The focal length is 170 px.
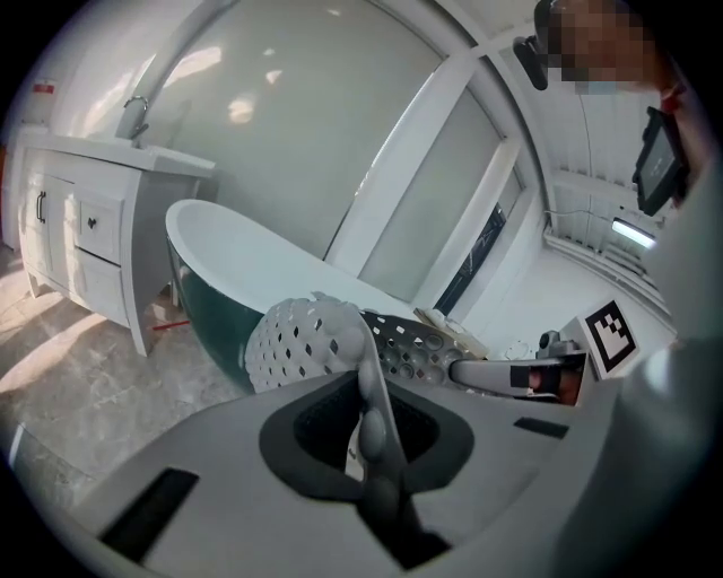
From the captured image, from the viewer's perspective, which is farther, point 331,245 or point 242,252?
point 331,245

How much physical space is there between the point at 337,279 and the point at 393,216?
662 millimetres

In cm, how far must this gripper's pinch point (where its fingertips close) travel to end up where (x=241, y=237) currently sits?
87.8

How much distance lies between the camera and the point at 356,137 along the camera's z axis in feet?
2.891

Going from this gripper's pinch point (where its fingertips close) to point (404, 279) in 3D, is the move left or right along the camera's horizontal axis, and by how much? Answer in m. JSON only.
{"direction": "right", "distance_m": 0.416}

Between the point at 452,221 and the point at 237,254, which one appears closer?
the point at 237,254

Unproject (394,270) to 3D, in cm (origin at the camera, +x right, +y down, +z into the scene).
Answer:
(30.7, -18.3, 149.7)

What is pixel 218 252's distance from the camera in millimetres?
588

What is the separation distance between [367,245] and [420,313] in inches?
23.85

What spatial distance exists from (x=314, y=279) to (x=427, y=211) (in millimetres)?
1085

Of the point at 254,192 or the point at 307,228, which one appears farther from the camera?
the point at 307,228

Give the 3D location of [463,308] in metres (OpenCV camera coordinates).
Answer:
(1.417, 0.245, 2.134)

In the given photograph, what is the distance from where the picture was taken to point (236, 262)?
2.294 ft

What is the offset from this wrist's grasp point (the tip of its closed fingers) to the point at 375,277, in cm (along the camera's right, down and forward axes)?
(12.4, -17.1, 134.6)

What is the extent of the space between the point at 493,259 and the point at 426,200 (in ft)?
4.658

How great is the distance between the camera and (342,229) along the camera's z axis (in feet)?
3.668

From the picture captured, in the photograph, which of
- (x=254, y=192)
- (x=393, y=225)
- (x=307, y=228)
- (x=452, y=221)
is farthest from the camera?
(x=452, y=221)

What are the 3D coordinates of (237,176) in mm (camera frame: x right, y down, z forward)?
(-718, -673, 767)

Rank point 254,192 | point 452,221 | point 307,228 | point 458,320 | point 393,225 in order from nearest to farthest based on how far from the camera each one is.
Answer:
1. point 254,192
2. point 307,228
3. point 393,225
4. point 452,221
5. point 458,320

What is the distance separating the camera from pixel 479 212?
53.39 inches

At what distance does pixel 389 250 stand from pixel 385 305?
471 millimetres

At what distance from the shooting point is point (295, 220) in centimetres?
103.1

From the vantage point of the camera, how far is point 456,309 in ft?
7.210

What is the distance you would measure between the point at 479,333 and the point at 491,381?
3.206 metres

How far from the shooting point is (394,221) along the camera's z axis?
1.265m

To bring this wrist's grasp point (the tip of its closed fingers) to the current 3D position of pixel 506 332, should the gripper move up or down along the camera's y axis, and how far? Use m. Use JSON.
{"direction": "down", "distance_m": 0.687}

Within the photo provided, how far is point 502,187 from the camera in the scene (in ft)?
4.076
